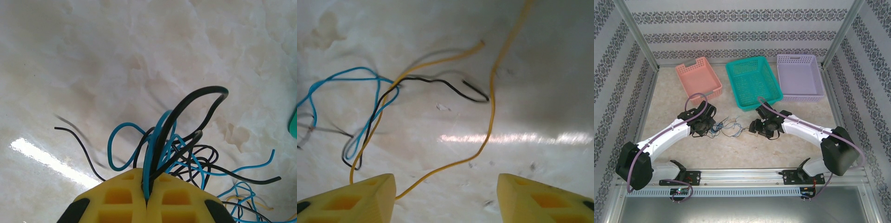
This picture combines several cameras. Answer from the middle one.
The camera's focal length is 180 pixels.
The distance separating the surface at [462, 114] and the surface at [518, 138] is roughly 0.04 metres.
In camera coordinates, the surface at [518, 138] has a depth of 0.13 metres.
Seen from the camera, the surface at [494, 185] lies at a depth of 0.15 metres.
